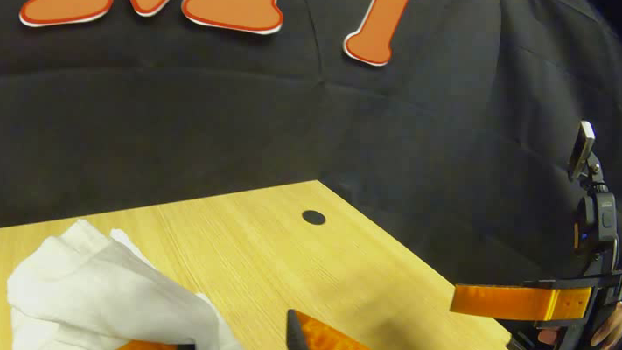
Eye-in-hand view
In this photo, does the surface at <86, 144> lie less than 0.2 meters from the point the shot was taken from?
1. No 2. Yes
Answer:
1.
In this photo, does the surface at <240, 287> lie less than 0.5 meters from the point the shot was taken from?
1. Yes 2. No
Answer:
1.
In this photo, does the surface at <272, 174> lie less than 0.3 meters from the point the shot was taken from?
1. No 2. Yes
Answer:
1.
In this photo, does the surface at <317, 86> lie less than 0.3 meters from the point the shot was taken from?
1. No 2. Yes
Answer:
1.
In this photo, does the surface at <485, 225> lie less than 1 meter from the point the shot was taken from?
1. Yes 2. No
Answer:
1.
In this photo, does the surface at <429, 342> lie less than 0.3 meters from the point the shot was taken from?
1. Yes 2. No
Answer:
2.
